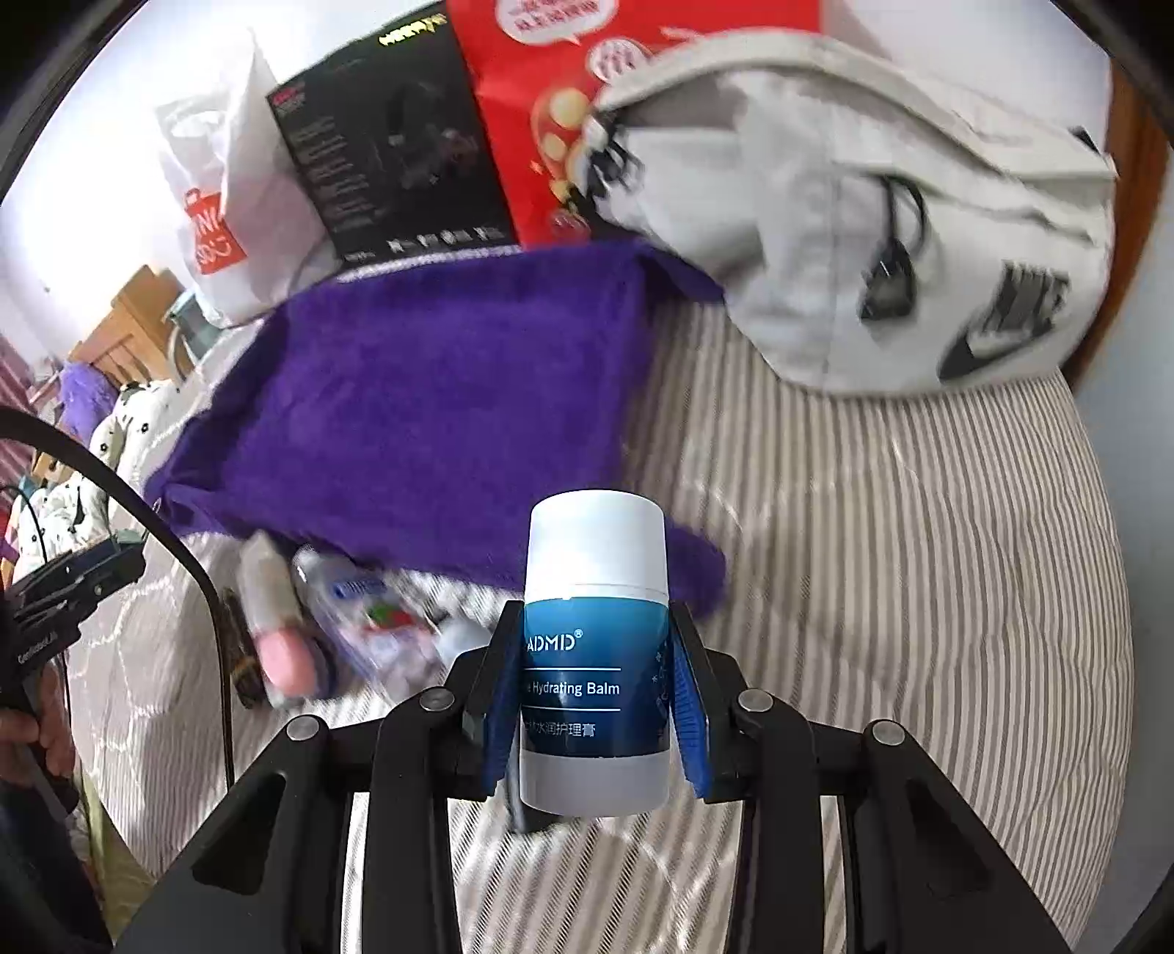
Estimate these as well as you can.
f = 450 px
### Judging by the image, how wide do you think the balm bottle is? Use millimetres. Return JSON.
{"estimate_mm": 31}

### distance camera the balm bottle
Use millimetres. Return JSON.
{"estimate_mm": 95}

